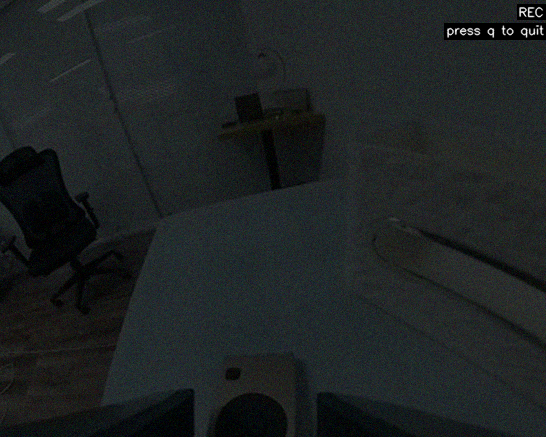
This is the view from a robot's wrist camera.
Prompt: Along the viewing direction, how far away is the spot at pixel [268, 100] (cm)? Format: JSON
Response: {"value_cm": 152.8}

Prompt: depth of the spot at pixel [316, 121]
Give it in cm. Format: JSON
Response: {"value_cm": 151.4}

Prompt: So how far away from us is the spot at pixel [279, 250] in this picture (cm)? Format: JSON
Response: {"value_cm": 24.3}

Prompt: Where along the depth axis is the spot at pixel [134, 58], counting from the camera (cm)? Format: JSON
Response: {"value_cm": 155.4}

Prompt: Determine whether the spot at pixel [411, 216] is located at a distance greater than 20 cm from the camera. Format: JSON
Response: {"value": false}

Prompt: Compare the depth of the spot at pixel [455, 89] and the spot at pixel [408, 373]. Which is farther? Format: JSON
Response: {"value": "spot at pixel [455, 89]"}

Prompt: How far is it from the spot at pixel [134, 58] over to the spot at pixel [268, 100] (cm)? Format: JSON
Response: {"value_cm": 106.8}

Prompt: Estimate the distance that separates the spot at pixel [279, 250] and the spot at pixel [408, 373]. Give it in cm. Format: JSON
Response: {"value_cm": 15.9}

